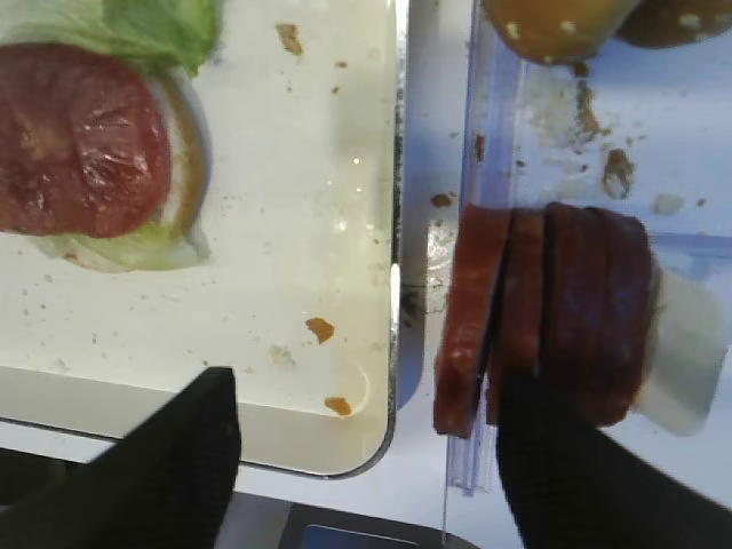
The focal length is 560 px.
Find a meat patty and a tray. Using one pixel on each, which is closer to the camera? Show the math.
Meat patty: pixel (85, 149), depth ≈ 18.1 cm
Tray: pixel (301, 222), depth ≈ 20.3 cm
Comparison: 18.1 < 20.3
Answer: meat patty
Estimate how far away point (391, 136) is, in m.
0.18
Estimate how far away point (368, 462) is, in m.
0.20
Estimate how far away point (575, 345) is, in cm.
13.3
